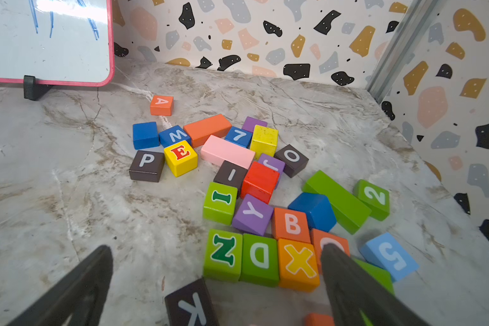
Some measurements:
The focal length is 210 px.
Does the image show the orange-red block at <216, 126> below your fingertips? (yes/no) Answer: No.
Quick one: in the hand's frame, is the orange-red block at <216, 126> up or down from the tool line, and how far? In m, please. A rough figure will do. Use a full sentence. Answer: The up/down offset of the orange-red block at <216, 126> from the tool axis, in gripper coordinates, is 0.03m down.
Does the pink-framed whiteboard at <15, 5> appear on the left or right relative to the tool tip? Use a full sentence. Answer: With the gripper as reference, the pink-framed whiteboard at <15, 5> sits to the left.
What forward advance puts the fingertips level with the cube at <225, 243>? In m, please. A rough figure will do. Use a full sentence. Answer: To be level with the cube at <225, 243>, the gripper must still advance 0.05m.
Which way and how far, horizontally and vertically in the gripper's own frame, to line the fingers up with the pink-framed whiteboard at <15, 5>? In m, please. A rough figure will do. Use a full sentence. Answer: The in-plane displacement from the gripper axis to the pink-framed whiteboard at <15, 5> amounts to 0.28m to the left and 0.10m up.
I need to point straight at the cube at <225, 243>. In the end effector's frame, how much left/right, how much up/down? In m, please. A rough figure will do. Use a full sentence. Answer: The sideways and vertical offset from the gripper's axis to the cube at <225, 243> is 0.01m to the right and 0.06m down.
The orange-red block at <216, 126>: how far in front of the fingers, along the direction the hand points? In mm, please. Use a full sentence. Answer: The approach-axis offset between the TCP and the orange-red block at <216, 126> is 197mm.
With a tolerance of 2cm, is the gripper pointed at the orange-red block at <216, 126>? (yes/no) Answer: no
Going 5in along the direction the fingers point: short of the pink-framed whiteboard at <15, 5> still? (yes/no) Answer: yes
